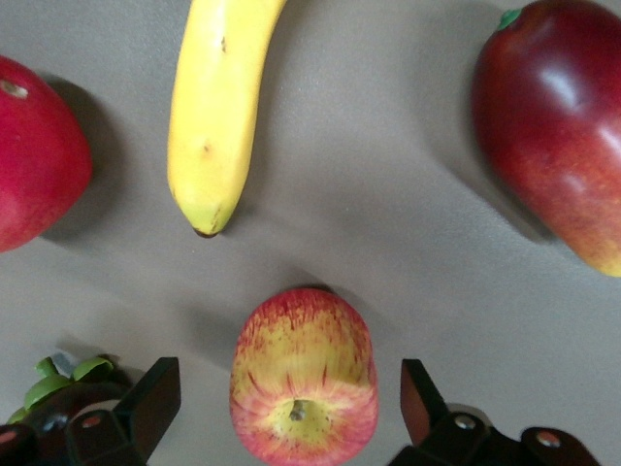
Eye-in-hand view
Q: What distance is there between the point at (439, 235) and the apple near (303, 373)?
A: The real-world distance between the point at (439, 235) and the apple near (303, 373) is approximately 3.9 inches.
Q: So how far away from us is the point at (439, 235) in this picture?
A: The picture puts the point at (439, 235) at a depth of 7.6 inches.
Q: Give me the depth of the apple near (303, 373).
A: The distance between the lens and the apple near (303, 373) is 5.7 inches.
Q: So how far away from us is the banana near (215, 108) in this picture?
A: In this image, the depth of the banana near (215, 108) is roughly 5.7 inches.
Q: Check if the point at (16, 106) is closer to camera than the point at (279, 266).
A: yes
